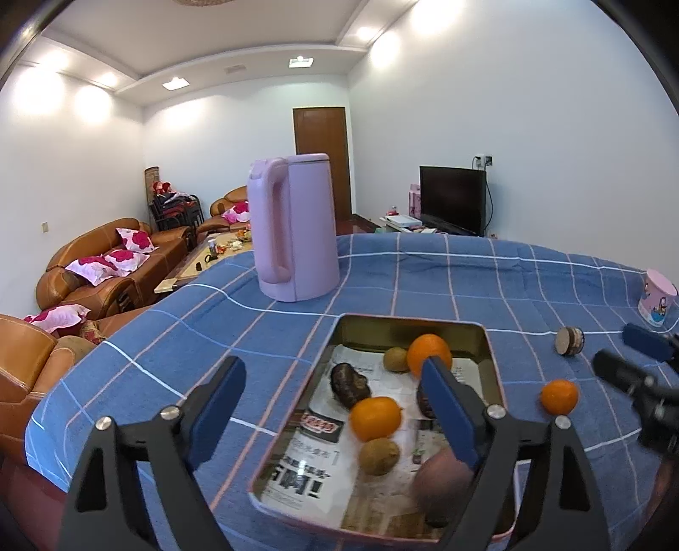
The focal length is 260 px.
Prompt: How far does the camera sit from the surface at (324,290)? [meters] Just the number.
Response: 0.400

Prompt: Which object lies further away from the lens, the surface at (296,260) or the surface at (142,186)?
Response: surface at (142,186)

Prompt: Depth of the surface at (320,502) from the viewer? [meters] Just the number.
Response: 0.128

